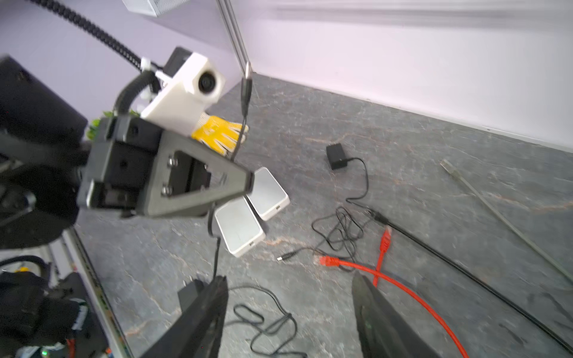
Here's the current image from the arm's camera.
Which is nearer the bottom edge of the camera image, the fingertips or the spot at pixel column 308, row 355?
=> The spot at pixel column 308, row 355.
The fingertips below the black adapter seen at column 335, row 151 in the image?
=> Yes.
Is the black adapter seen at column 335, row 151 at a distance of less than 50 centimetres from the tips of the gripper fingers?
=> Yes.
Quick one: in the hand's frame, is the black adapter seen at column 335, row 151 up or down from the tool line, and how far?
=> 7.6 centimetres down.
